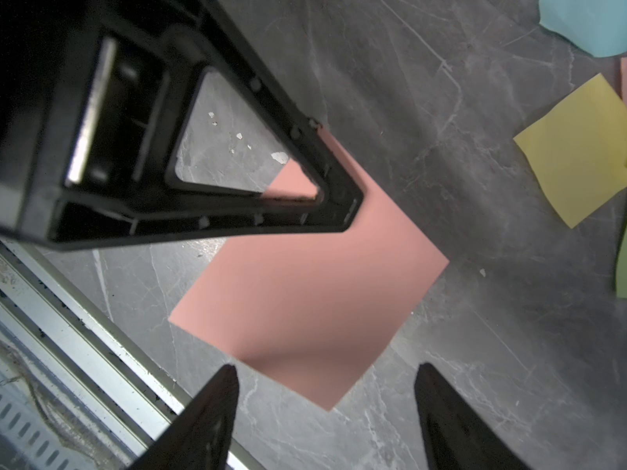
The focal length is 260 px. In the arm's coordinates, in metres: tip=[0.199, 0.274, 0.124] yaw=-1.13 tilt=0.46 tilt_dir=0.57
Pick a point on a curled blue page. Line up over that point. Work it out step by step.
Curled blue page: pixel (598, 25)
Where the gripper would land: (320, 365)
Error right in the picture ≈ 0.189 m
Error up in the picture ≈ 0.186 m
Picture right, in the arm's axes = (cos(yaw), sin(yaw)) = (cos(-1.13), sin(-1.13)) = (0.427, -0.904)
Picture up, in the arm's axes = (-sin(yaw), cos(yaw)) = (0.904, 0.427)
Move = error right · picture right + error up · picture up = 0.189 · (0.427, -0.904) + 0.186 · (0.904, 0.427) = (0.249, -0.091) m
Goal = tip + move = (0.199, 0.274) + (0.249, -0.091) = (0.448, 0.183) m
Length of the move = √(0.249² + (-0.091)²) = 0.265 m
Already lined up (within 0.02 m)? 0.265 ≥ 0.02, so no
